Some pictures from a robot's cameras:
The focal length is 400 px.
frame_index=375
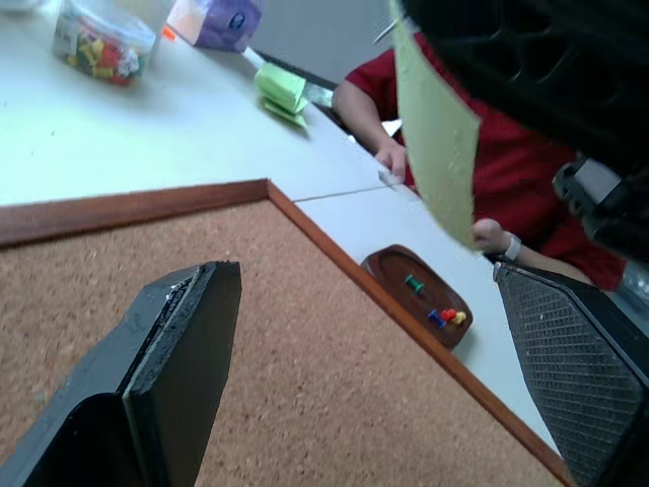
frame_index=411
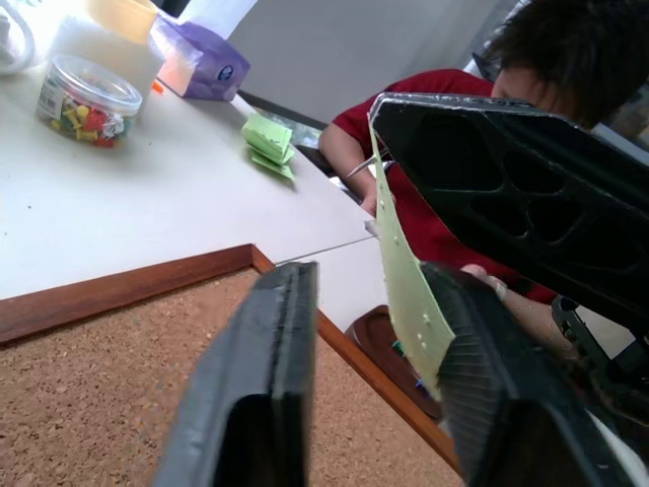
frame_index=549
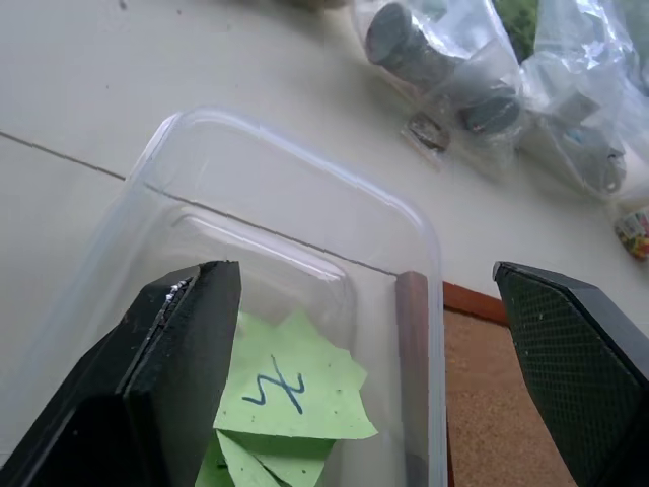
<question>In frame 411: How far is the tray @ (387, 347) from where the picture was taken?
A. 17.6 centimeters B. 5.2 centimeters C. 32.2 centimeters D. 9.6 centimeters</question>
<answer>C.</answer>
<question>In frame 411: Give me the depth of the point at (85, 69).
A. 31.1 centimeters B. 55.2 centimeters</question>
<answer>A.</answer>
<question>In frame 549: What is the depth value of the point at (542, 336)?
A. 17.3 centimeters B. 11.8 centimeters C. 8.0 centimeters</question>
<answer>C.</answer>
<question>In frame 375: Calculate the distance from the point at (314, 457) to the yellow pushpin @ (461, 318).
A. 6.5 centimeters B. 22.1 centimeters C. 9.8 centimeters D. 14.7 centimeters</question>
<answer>B.</answer>
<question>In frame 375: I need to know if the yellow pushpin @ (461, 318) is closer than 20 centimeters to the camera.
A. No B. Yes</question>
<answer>A.</answer>
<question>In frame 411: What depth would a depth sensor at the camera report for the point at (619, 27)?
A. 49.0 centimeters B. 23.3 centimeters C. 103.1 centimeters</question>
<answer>A.</answer>
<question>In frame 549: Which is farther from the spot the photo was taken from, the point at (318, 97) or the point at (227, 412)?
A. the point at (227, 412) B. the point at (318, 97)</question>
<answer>B.</answer>
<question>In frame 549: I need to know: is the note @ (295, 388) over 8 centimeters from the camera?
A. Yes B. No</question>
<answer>A.</answer>
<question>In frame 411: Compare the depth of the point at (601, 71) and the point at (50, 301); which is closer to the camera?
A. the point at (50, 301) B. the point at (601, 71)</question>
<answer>A.</answer>
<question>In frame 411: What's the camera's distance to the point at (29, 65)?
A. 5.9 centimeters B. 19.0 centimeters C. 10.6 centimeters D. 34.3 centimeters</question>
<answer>D.</answer>
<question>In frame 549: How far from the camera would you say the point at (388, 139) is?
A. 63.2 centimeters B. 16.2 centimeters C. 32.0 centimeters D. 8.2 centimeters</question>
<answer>C.</answer>
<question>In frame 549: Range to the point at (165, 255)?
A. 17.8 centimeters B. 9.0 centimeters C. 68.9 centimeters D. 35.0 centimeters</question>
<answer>A.</answer>
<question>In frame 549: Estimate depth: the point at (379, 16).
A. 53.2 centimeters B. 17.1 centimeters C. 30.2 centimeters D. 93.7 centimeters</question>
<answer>C.</answer>
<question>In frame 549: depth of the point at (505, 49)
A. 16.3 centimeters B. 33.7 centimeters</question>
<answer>B.</answer>
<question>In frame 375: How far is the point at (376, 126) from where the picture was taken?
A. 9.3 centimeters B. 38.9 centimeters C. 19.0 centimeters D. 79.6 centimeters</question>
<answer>D.</answer>
